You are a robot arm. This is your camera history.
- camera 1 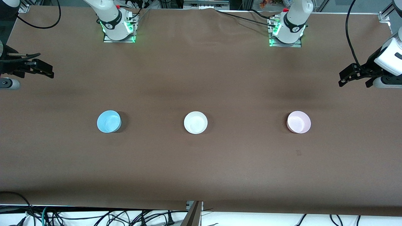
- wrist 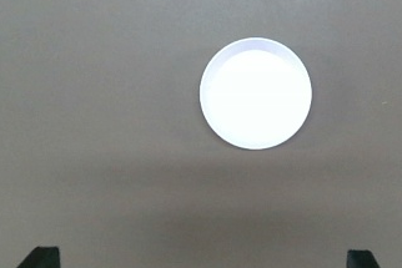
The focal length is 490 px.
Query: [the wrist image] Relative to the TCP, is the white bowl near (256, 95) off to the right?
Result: Yes.
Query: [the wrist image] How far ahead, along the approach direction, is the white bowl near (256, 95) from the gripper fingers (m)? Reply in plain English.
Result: Something like 0.394 m.
